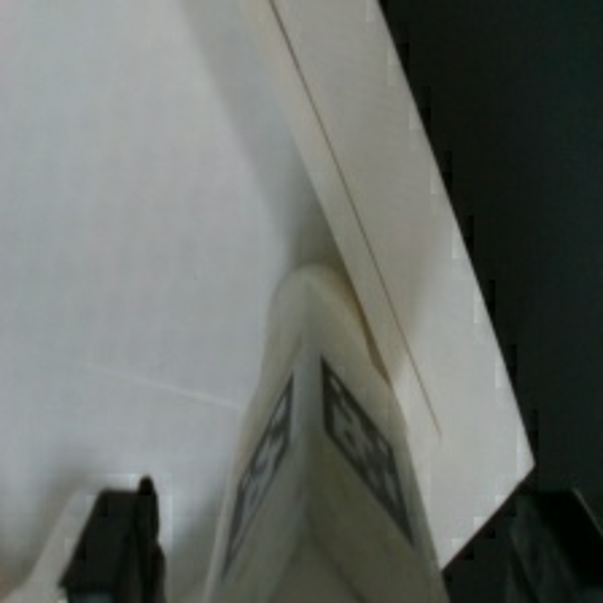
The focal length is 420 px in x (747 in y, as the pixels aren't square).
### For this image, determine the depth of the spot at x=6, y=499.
0.151m

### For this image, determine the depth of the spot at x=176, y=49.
0.128m

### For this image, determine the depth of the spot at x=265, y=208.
0.136m

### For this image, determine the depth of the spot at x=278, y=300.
0.136m

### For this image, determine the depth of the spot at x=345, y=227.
0.111m

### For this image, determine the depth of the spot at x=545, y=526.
0.075m

